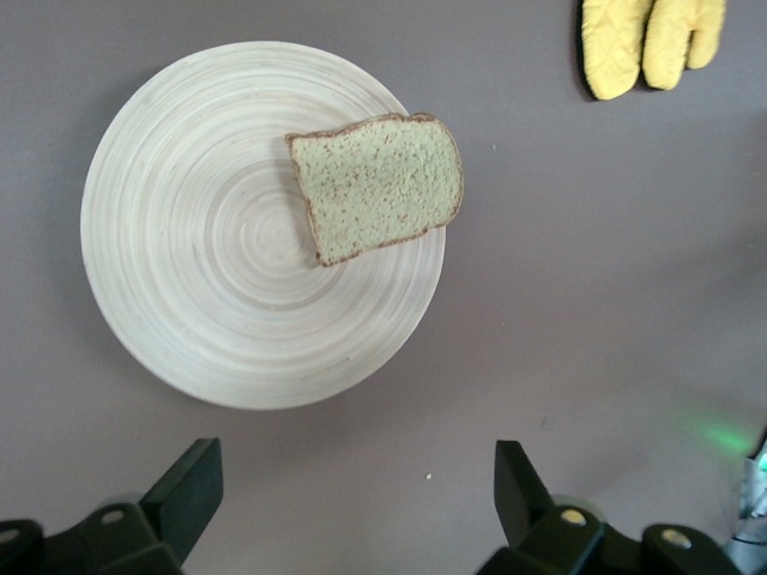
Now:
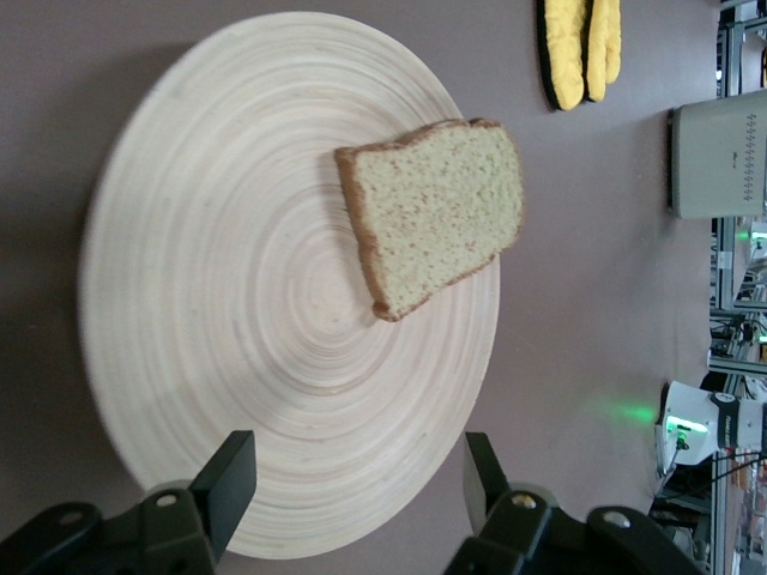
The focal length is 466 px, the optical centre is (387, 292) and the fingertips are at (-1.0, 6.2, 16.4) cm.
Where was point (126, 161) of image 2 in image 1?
[111, 140]
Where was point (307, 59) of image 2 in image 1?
[253, 72]
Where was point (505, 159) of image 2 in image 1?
[440, 149]
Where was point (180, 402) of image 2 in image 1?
[143, 285]
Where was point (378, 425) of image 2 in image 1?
[307, 341]
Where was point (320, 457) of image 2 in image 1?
[251, 348]
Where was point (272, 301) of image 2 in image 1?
[226, 236]
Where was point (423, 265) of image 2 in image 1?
[354, 227]
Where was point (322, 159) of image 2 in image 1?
[275, 141]
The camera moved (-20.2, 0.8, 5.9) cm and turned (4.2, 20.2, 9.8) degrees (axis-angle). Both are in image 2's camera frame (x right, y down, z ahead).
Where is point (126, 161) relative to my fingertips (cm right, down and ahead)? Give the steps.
In image 1: (111, 140)
Lens distortion: small
Corrected for the turn = (111, 140) rotated by (-4.2, -20.2, -9.8) degrees = (-205, 211)
Parallax in x = -205 - 126 = -331 px
Pixels from centre = -205 - 387 = -592 px
Depth = (focal length * move right - pixels from centre * move ahead) / parallax = (466 * (-20.2) - (-592) * 5.9) / (-331) = (-9413.2 - (-3492.8)) / (-331) = -5920.4 / (-331) = 17.9 cm
Right of the camera = (x - centre x) * depth / focal length = (126 - 387) * 17.9 / 466 = -10.0 cm
Down from the camera = (y - centre y) * depth / focal length = (161 - 292) * 17.9 / 466 = -5.0 cm
From the fingertips = (right, down, depth) - fingertips = (-10.0, -5.0, 17.9) - (-1.0, 6.2, 16.4) = (-9.0, -11.2, 1.5) cm
Between the fingers? no
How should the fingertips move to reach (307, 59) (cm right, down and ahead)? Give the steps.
In image 1: (253, 72)
Lens distortion: small
Corrected for the turn = (253, 72) rotated by (-4.2, -20.2, -9.8) degrees = (12, 118)
Parallax in x = 12 - 307 = -295 px
Pixels from centre = 12 - 387 = -375 px
Depth = (focal length * move right - pixels from centre * move ahead) / parallax = (466 * (-20.2) - (-375) * 5.9) / (-295) = (-9413.2 - (-2212.5)) / (-295) = -7200.7 / (-295) = 24.4 cm
Right of the camera = (x - centre x) * depth / focal length = (307 - 387) * 24.4 / 466 = -4.2 cm
Down from the camera = (y - centre y) * depth / focal length = (59 - 292) * 24.4 / 466 = -12.2 cm
From the fingertips = (right, down, depth) - fingertips = (-4.2, -12.2, 24.4) - (-1.0, 6.2, 16.4) = (-3.2, -18.4, 8.0) cm
Between the fingers? no
